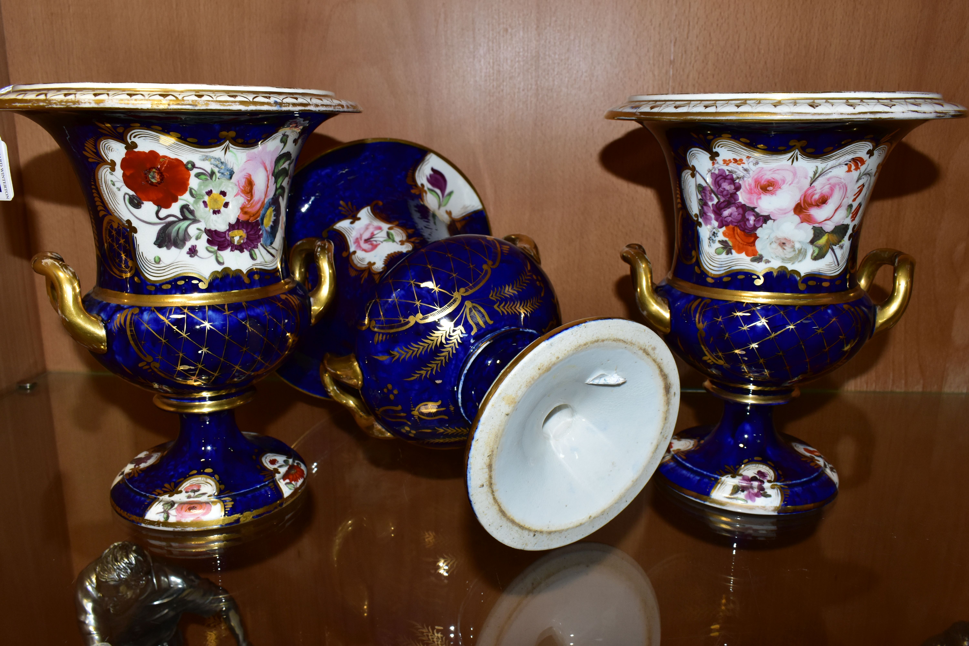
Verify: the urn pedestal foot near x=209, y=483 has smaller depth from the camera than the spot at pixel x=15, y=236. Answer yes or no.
Yes
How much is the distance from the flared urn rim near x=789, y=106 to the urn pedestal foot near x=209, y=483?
About 38.0 cm
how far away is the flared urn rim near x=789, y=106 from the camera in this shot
About 56.9 cm
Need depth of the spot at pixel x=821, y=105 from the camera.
About 56.8 cm
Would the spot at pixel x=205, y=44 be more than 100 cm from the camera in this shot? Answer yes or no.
No
